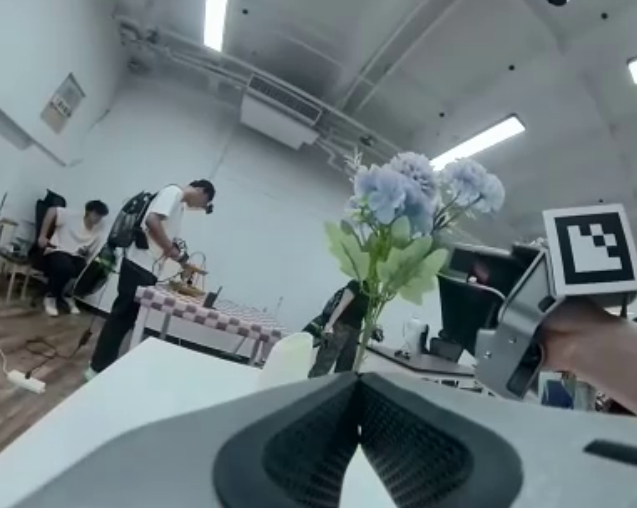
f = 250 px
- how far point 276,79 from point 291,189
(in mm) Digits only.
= 1500
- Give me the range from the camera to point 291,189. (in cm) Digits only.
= 355.7
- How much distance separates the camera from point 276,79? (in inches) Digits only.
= 93.6
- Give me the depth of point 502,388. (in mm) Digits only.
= 139
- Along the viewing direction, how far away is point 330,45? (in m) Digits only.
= 2.300
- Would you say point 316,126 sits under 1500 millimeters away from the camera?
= no
